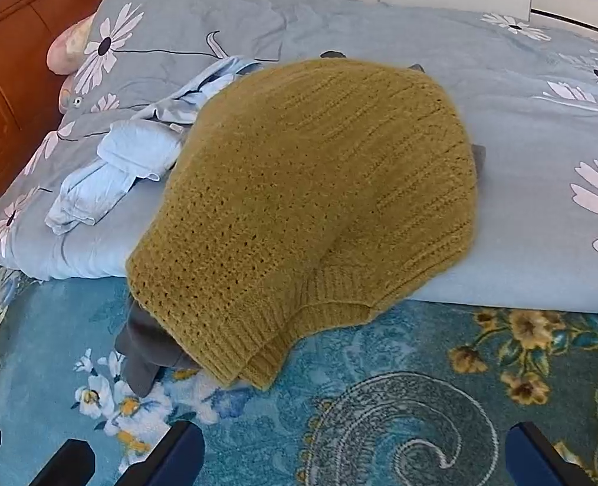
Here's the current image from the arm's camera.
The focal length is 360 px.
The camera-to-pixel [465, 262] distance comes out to 28 cm.
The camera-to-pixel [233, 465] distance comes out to 25 cm.
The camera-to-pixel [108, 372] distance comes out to 34 cm.
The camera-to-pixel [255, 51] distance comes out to 75 cm.
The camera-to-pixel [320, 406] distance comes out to 26 cm.
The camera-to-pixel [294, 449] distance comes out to 24 cm.
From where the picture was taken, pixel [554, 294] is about 25 cm away.
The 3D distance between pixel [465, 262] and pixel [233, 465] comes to 25 cm.
